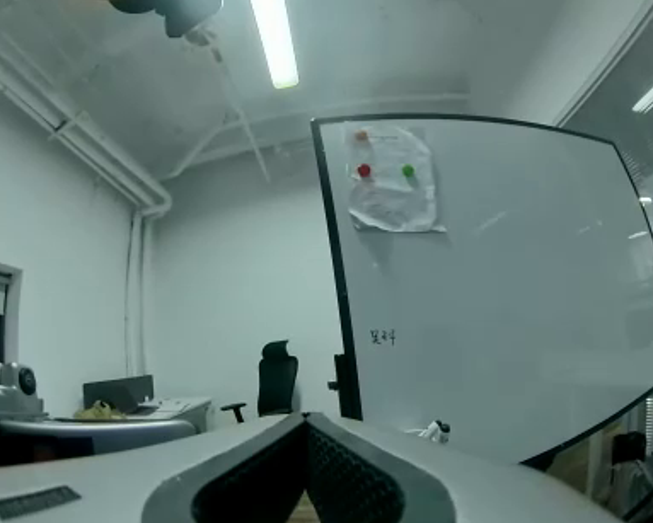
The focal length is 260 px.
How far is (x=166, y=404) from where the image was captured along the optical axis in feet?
5.51

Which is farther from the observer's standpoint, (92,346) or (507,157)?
(92,346)

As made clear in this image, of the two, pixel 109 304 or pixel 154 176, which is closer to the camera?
pixel 109 304

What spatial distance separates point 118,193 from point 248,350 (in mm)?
2009

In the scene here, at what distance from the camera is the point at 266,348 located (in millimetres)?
2111

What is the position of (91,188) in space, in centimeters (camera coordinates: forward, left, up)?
(175.1, 202.8, 71.1)

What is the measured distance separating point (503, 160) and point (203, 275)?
8.015 ft

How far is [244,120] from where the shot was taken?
2.05 m

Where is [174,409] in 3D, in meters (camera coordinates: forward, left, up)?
(1.582, 1.157, -1.114)

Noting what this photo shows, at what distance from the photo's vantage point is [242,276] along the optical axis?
2.34 meters

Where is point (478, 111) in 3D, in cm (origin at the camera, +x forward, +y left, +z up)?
(243.9, -162.1, 163.1)

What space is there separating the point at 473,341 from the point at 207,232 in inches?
100.62

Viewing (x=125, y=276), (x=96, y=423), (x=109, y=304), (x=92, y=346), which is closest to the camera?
(x=96, y=423)

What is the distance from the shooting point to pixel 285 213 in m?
2.52

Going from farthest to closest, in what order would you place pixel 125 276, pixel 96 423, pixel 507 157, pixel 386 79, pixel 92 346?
1. pixel 386 79
2. pixel 125 276
3. pixel 92 346
4. pixel 507 157
5. pixel 96 423

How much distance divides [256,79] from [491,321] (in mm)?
2564

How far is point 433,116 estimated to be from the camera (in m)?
0.65

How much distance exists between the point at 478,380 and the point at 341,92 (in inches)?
109.43

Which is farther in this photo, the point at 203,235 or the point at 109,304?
the point at 203,235

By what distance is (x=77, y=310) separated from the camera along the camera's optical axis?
4.858ft

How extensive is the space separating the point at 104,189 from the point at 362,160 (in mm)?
2536

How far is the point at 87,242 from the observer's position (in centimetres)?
168.4

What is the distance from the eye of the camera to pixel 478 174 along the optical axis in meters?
0.59
